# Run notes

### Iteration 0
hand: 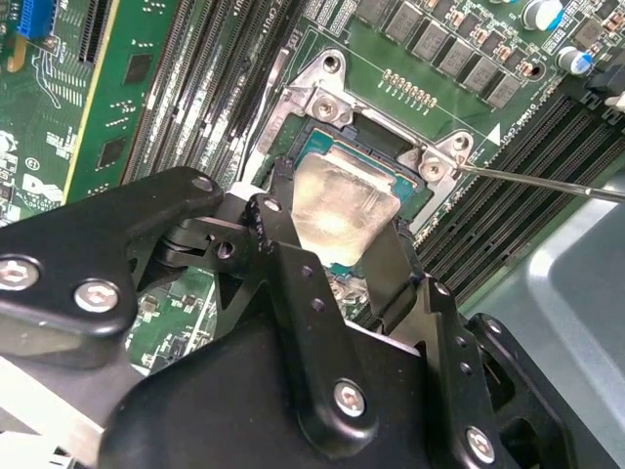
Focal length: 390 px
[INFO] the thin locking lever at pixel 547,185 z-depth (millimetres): 109
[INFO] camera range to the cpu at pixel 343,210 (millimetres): 149

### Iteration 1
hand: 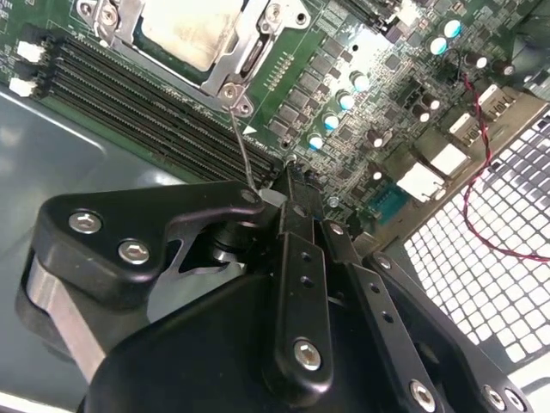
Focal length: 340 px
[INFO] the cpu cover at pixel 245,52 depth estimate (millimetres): 176

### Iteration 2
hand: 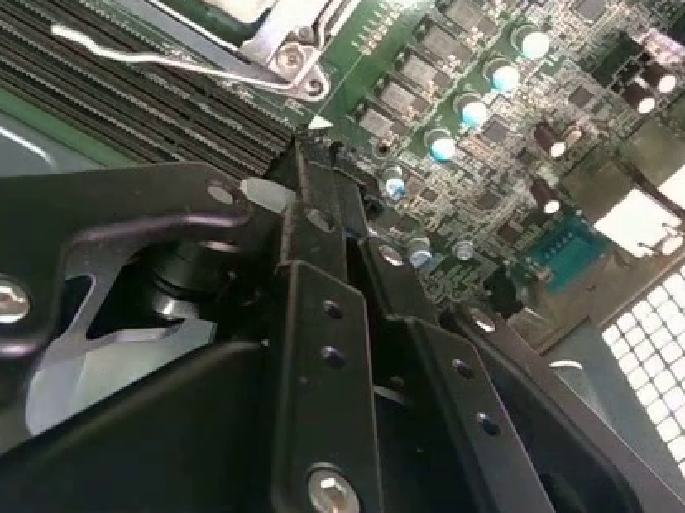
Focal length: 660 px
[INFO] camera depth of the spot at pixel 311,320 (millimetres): 88
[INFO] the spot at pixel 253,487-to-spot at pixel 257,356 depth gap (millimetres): 21
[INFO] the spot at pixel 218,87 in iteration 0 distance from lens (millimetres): 131

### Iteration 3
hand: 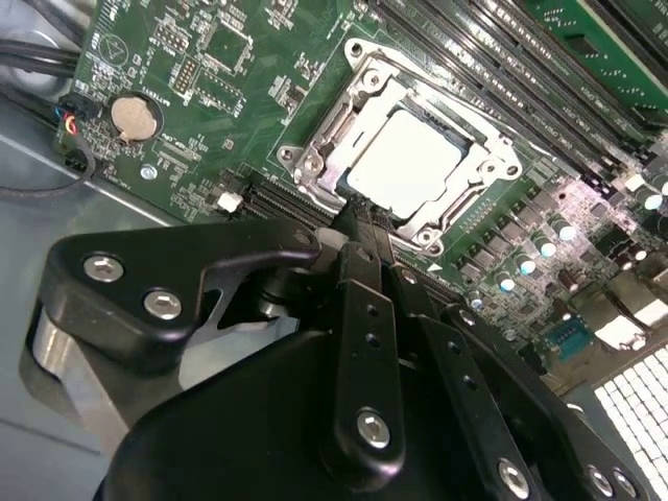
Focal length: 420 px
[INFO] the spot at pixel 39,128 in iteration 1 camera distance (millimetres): 196
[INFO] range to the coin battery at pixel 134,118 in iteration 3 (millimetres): 184
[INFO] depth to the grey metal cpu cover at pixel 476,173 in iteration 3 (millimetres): 199
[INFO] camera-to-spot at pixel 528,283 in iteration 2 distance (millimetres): 254
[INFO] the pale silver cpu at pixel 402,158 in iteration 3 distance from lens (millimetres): 189
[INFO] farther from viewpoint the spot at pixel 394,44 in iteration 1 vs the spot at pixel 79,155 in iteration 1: spot at pixel 79,155 in iteration 1
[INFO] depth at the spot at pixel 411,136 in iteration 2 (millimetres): 218
